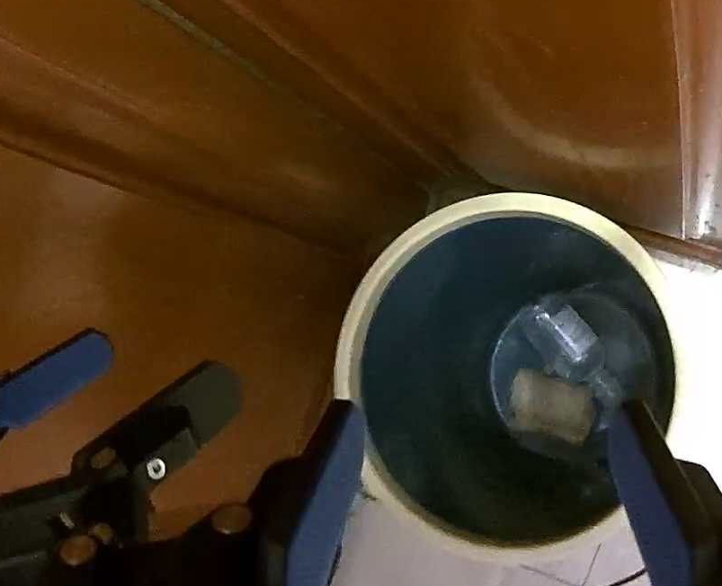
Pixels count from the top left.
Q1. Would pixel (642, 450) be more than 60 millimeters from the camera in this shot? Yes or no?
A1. yes

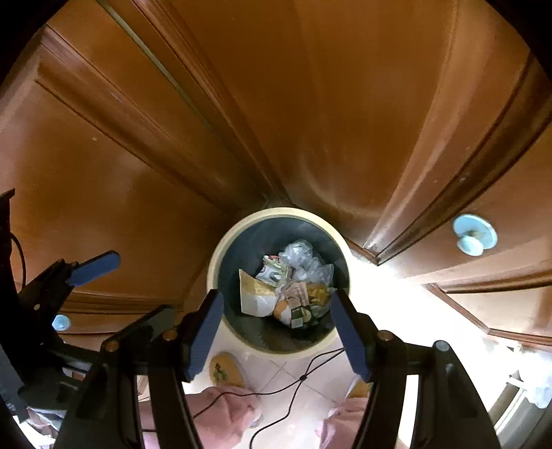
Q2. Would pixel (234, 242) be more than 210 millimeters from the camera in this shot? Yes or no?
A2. yes

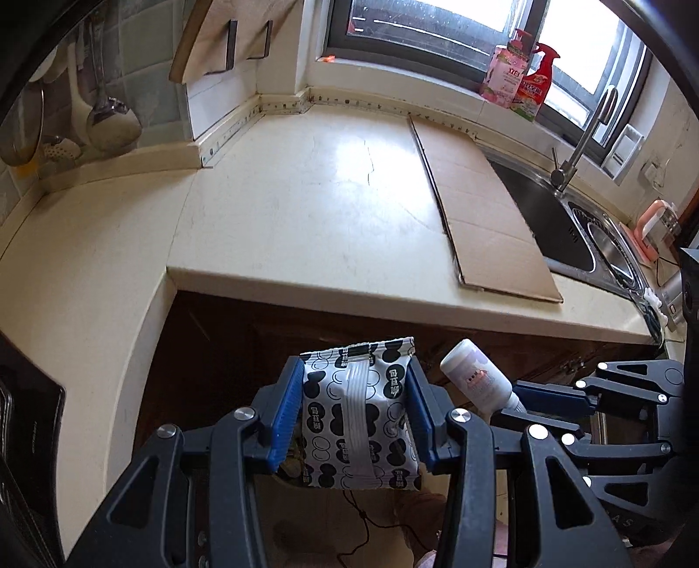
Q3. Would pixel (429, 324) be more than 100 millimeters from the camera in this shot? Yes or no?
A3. yes

